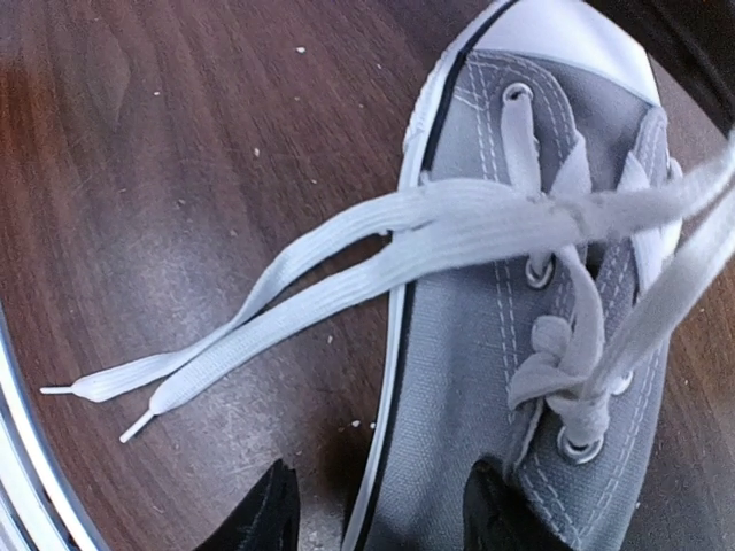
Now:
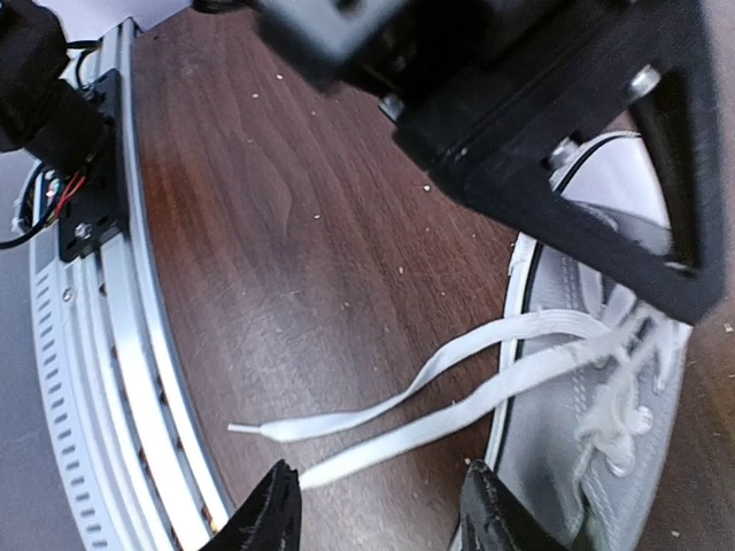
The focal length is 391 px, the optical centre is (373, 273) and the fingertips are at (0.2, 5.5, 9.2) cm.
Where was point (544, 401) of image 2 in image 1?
[454, 338]
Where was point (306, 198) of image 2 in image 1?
[147, 72]
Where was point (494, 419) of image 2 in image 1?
[385, 368]
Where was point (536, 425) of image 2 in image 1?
[445, 375]
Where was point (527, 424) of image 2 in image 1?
[431, 373]
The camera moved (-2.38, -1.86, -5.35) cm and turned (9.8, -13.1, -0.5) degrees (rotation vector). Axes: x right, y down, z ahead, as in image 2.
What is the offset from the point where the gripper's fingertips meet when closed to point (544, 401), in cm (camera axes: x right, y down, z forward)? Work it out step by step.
Match in image 1: (454, 338)
Lens distortion: too large to triangulate
Depth by eye ≈ 14.6 cm
Right of the camera ≈ 7.2 cm
Down from the camera ≈ 5.3 cm
From the fingertips = (right, down, depth) - fingertips = (7.2, 5.3, 14.6) - (0.2, 5.5, 9.2) = (7.0, -0.2, 5.4) cm
Between the fingers? no
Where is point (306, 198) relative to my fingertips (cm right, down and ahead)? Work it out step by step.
Match in image 1: (147, 72)
Lens distortion: too large to triangulate
Depth by eye ≈ 21.5 cm
Right of the camera = (x - centre x) · depth / focal length = (306 - 373) · 21.5 / 391 = -3.7 cm
Down from the camera = (y - centre y) · depth / focal length = (198 - 273) · 21.5 / 391 = -4.1 cm
From the fingertips = (right, down, depth) - fingertips = (-3.7, -4.1, 21.5) - (0.2, 5.5, 9.2) = (-3.9, -9.6, 12.3) cm
Between the fingers? no
